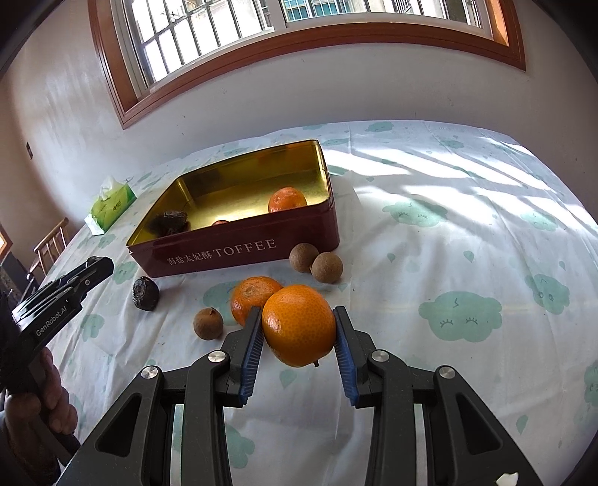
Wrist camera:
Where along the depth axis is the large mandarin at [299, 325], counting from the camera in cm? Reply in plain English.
That's 9.5 cm.

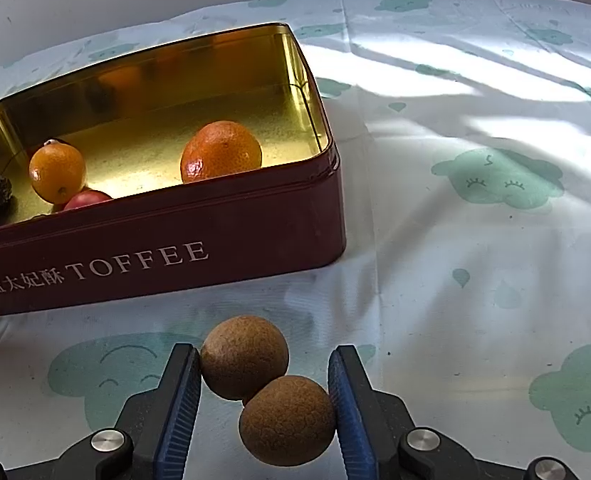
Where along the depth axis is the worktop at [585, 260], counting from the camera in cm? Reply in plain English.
That's 16.0 cm.

